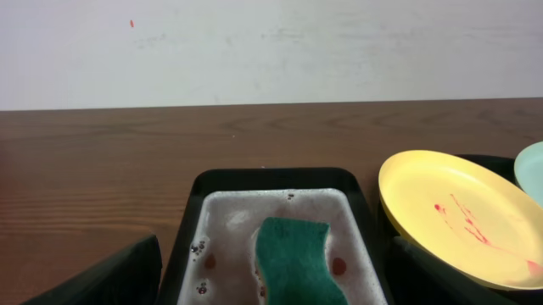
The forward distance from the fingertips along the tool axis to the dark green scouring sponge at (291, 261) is 10 cm.
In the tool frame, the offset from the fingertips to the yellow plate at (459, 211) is 21 cm to the right, 12 cm down and 18 cm forward.
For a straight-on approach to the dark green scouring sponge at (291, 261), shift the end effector 2 cm to the right and 12 cm down.
